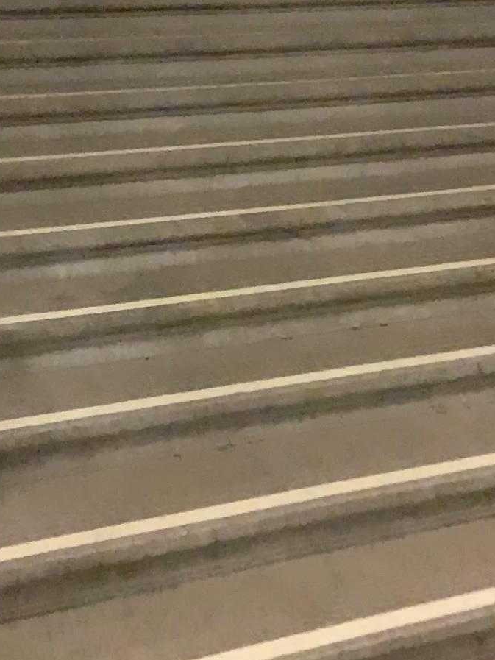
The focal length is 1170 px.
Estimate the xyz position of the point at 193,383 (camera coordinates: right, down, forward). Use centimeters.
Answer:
(-14, 14, 306)

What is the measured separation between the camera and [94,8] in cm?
444

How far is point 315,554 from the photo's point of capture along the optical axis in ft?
9.12

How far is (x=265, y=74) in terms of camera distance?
433cm

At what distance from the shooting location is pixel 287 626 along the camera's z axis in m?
2.55

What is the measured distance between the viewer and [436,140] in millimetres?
4159

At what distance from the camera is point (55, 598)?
8.53ft

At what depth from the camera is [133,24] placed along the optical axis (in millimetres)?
4421

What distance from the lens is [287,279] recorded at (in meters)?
3.44

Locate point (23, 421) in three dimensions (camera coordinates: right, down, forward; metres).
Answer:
(-0.55, 0.22, 2.89)

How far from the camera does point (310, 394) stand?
10.2 feet

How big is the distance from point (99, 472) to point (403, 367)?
0.91 meters

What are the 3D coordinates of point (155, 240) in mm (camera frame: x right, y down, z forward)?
(-276, -269, 3498)

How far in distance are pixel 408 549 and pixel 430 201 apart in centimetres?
143
